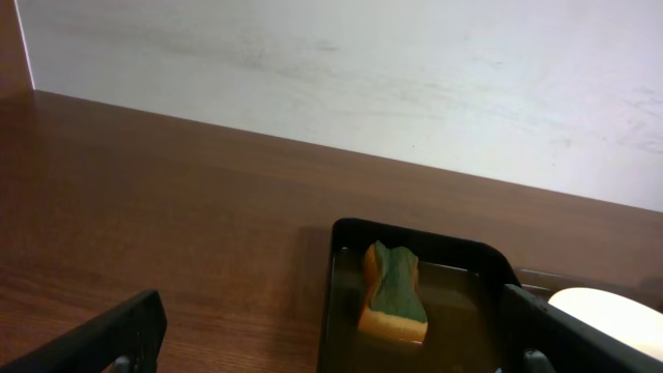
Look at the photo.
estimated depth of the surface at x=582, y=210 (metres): 0.60
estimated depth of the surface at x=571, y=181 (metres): 0.64
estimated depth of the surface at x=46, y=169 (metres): 0.42
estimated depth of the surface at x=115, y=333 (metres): 0.07
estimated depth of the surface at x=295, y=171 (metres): 0.53
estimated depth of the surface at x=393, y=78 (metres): 0.57
